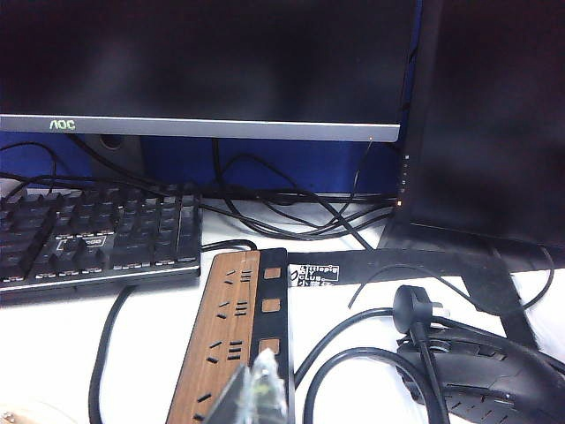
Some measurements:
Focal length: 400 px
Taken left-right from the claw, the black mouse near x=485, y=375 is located 13 cm right.
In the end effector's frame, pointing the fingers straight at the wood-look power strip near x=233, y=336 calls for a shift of 3 cm left and 14 cm down.
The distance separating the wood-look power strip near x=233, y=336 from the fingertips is 19 cm.
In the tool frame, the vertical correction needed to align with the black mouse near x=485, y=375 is 14 cm down.
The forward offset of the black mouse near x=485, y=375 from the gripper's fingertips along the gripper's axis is 11 cm.
